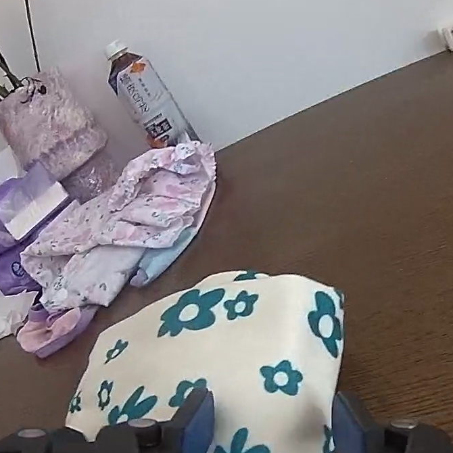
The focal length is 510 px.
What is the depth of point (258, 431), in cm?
14.5
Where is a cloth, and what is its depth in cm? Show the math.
Location: (83, 257)
Edges: (42, 295), (212, 149)
Size in pixels = √((212 − 42)² + (295 − 149)²) = 224 px
Actual size ≈ 23.7 cm
Distance from the camera = focal length × actual size / size in pixels = 510 × 23.7 / 224 = 54.0 cm
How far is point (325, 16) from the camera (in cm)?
57.4
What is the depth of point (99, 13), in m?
0.608
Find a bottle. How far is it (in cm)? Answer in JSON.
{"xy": [132, 77], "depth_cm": 60.2}
